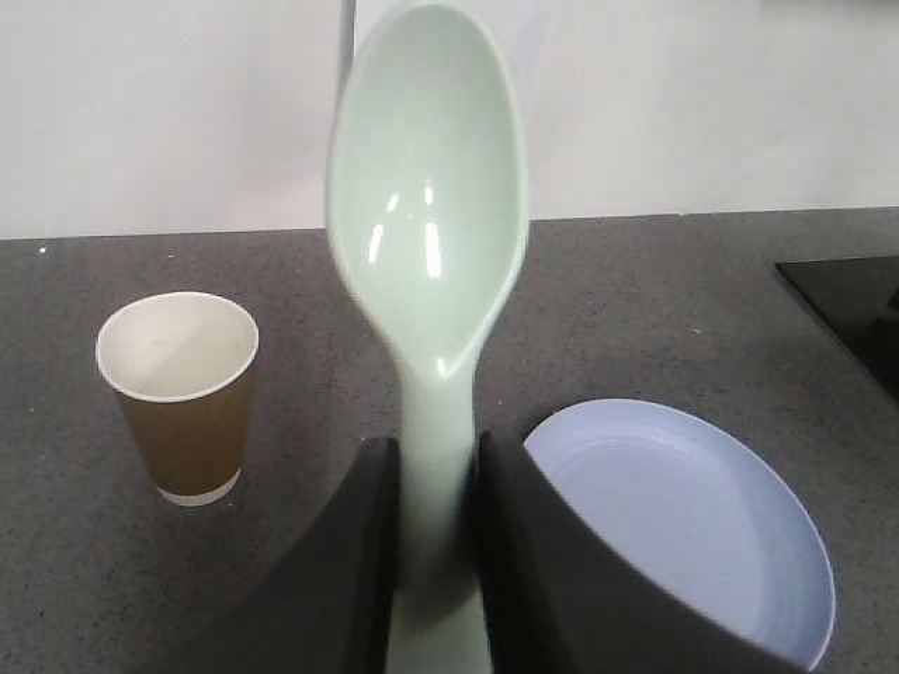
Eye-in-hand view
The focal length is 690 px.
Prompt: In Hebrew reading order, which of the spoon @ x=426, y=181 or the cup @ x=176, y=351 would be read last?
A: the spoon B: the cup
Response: B: the cup

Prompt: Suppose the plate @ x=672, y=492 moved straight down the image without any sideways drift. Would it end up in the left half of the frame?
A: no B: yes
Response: A: no

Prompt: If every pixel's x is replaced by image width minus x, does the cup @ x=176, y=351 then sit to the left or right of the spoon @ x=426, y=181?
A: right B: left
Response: A: right

